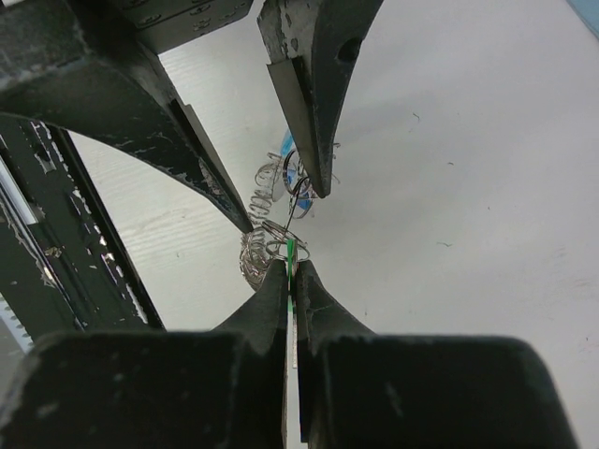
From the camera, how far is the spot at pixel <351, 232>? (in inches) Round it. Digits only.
15

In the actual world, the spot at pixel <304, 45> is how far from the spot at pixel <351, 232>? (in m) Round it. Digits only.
0.28

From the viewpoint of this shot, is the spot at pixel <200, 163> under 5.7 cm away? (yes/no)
No.

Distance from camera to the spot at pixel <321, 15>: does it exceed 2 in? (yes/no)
Yes.

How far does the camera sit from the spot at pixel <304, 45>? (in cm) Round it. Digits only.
10

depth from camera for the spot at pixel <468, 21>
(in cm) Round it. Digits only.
32

